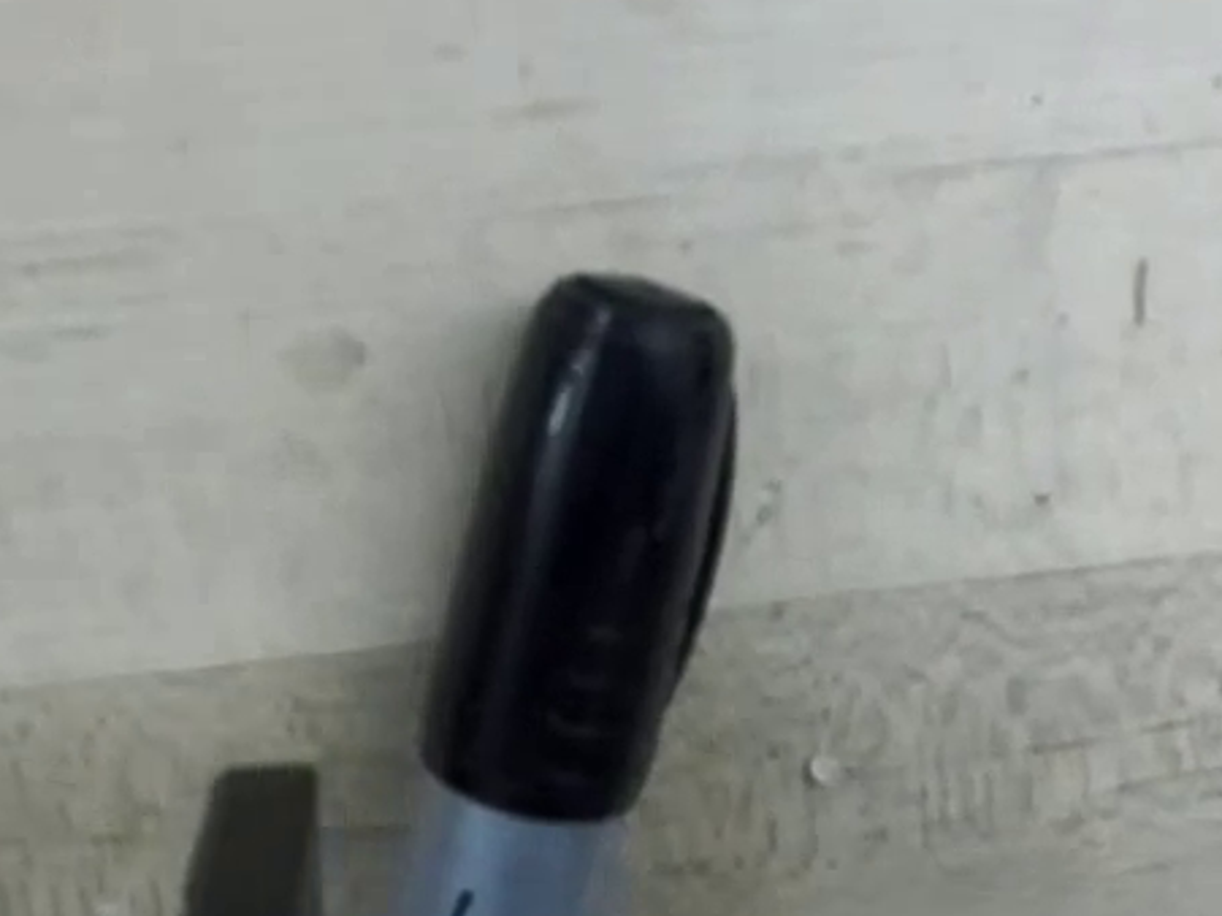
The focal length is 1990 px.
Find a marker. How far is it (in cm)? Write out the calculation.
Location: (600, 500)
Edge pixels: (432, 680), (656, 735)
Size in the image = sqrt((656 - 432)^2 + (735 - 680)^2) = 231 px
Physical size: about 2.2 cm
Distance = focal length * physical size / size in the image = 1990 * 2.2 / 231 = 19.0 cm
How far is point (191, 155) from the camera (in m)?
0.189
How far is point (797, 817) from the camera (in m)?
0.217
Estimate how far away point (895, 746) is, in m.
0.214
